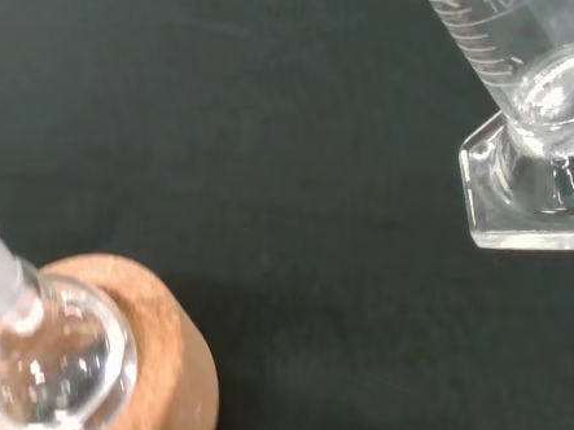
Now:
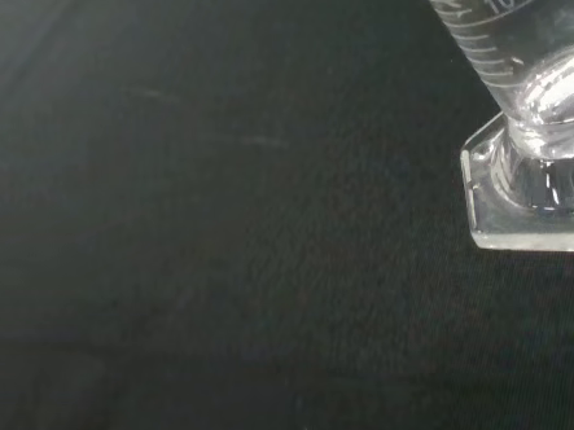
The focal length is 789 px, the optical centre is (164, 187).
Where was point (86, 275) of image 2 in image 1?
[74, 129]
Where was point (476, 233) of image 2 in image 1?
moved
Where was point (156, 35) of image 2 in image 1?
out of view
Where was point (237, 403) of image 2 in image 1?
[211, 232]
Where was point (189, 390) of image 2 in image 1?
[171, 222]
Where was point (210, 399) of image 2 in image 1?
[189, 228]
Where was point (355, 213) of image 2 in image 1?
[309, 98]
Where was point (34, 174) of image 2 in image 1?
[14, 37]
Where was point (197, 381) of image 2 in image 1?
[178, 215]
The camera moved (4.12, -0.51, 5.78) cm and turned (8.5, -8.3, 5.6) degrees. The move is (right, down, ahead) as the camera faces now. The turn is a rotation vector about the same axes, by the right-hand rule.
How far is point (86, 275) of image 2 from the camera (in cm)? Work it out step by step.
In image 1: (74, 129)
Lens distortion: small
Corrected for the turn = (74, 129) rotated by (-8.5, 8.3, -5.6) degrees = (189, 250)
Disparity in x = 189 - 86 = 103 px
Pixels from centre = 189 - 164 = 25 px
Depth = (focal length * move right - pixels from centre * move ahead) / disparity = (789 * 4.12 - 25 * 5.78) / 103 = (3250.68 - 144.5) / 103 = 3106.18 / 103 = 30.2 cm
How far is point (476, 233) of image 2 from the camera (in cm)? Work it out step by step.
In image 1: it moved, so can't triangulate
Estimated depth ≈ 21.1 cm
